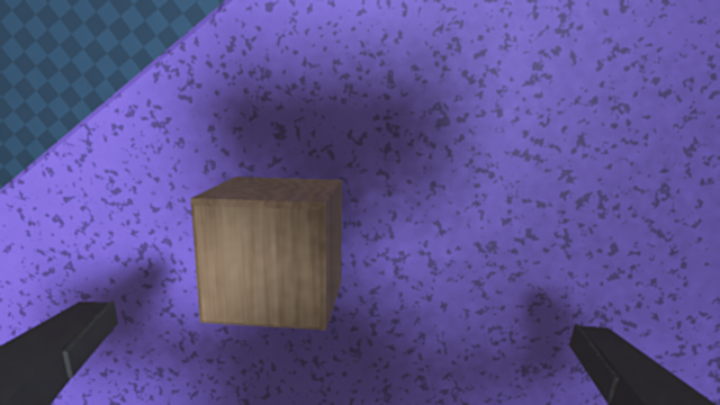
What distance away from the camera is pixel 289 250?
0.106 meters

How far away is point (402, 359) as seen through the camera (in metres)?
0.147

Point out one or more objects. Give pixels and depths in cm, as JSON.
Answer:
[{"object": "block", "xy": [268, 251], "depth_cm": 10.7}]

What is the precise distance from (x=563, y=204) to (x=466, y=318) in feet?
0.151

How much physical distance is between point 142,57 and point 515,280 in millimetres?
1054

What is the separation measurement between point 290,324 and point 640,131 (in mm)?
109

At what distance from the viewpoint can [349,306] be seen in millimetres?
144

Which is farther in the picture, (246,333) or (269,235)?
(246,333)

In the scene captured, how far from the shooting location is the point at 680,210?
0.128 m

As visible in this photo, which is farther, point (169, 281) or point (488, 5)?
point (169, 281)

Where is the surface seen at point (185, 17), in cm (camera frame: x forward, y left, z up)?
(95.5, 37.5, 39.7)

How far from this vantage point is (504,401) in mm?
147

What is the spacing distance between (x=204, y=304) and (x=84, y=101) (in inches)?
43.70

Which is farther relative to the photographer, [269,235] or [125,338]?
[125,338]

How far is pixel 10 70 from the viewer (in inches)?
39.96

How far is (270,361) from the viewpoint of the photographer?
0.497 ft

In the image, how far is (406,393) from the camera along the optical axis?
0.150 metres

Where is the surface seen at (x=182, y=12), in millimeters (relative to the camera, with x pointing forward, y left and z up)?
(953, 379, 406)
